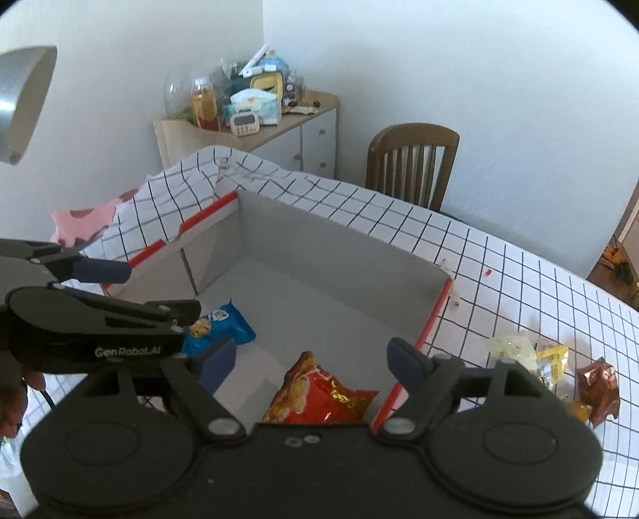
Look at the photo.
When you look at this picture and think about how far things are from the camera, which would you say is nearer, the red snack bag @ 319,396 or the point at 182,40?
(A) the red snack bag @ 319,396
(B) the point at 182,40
(A) the red snack bag @ 319,396
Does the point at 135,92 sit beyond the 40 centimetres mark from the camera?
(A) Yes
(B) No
(A) Yes
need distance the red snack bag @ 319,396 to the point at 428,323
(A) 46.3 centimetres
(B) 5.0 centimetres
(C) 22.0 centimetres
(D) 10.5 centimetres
(D) 10.5 centimetres
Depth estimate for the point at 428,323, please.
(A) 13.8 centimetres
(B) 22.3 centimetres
(B) 22.3 centimetres
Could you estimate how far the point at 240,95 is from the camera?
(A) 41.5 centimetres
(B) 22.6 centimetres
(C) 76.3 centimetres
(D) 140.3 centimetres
(C) 76.3 centimetres
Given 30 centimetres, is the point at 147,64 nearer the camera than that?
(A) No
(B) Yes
(A) No
